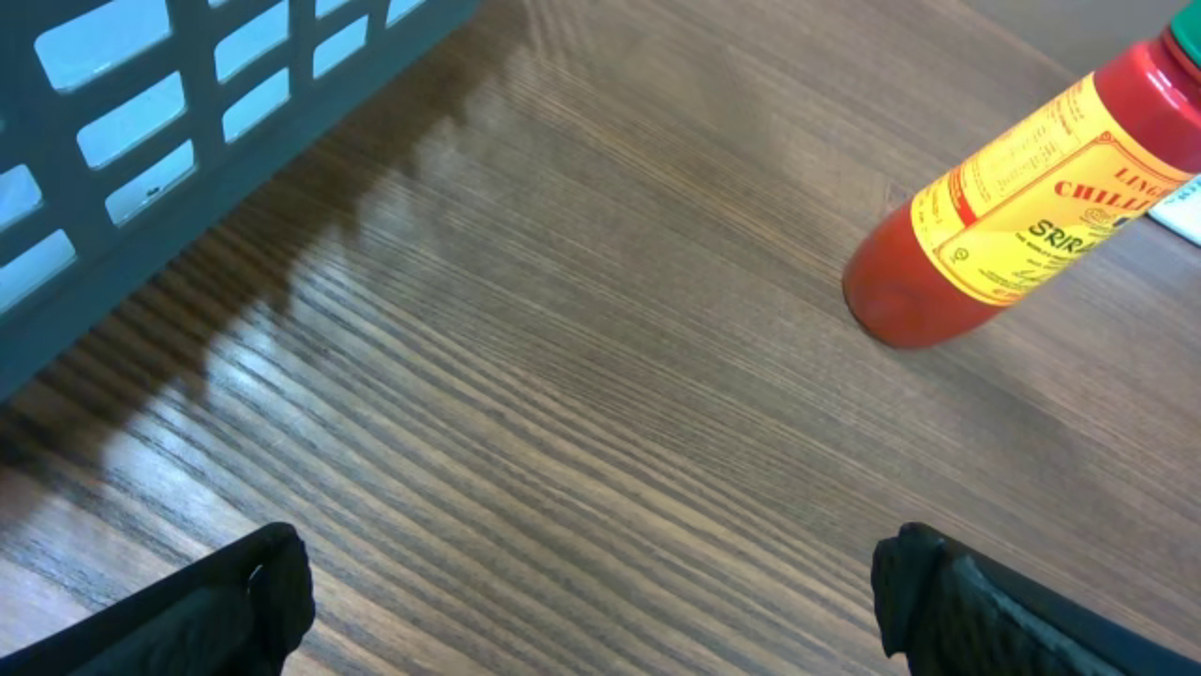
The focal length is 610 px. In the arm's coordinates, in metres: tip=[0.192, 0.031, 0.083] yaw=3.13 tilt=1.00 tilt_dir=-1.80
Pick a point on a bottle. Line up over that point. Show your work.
Bottle: at (1098, 156)
Where the gripper would land: (490, 609)
Gap right in the image: about 0.162 m
Gap up in the image: about 0.129 m
Image right, in the arm's axes = (cos(yaw), sin(yaw)) = (cos(3.13), sin(3.13)) = (-1.000, 0.012)
Image up, in the arm's axes = (-sin(yaw), cos(yaw)) = (-0.012, -1.000)
Move = gap right * image right + gap up * image up = 0.162 * (-1.000, 0.012) + 0.129 * (-0.012, -1.000) = (-0.164, -0.127) m
New position = tip + move = (0.192, 0.031) + (-0.164, -0.127) = (0.028, -0.096) m
Length of the move = sqrt((-0.164)^2 + (-0.127)^2) = 0.207 m
Lined up to begin with (within 0.02 m)? 0.207 >= 0.02, so no
